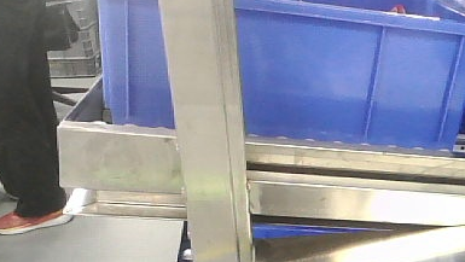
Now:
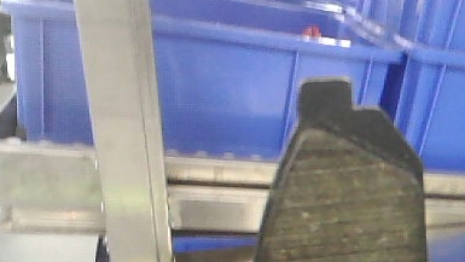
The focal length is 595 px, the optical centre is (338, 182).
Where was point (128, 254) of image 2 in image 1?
[208, 240]
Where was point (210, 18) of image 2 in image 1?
[293, 0]
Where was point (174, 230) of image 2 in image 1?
[254, 216]
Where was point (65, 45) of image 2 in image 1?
[149, 25]
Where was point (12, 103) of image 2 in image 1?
[99, 85]
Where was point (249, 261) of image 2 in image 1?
[328, 251]
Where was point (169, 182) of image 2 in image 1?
[249, 167]
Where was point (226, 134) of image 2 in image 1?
[308, 118]
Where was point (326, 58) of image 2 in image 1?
[414, 34]
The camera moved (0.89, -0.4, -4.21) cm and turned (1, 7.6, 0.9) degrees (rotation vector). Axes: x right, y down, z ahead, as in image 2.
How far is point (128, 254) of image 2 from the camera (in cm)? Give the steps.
Same point in image 1: (208, 240)
Lens distortion: small
Corrected for the turn = (208, 240) rotated by (-1, -7.6, -0.9) degrees = (123, 256)
Shift in x = 123 - 128 = -5 px, too small to triangulate
Depth by eye ≈ 65.2 cm
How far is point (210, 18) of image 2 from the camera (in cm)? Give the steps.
Same point in image 1: (293, 0)
Lens distortion: small
Corrected for the turn = (293, 0) rotated by (-1, -7.6, -0.9) degrees = (210, 9)
Shift in y = 9 - 18 = -9 px, too small to triangulate
Depth by eye ≈ 101.8 cm
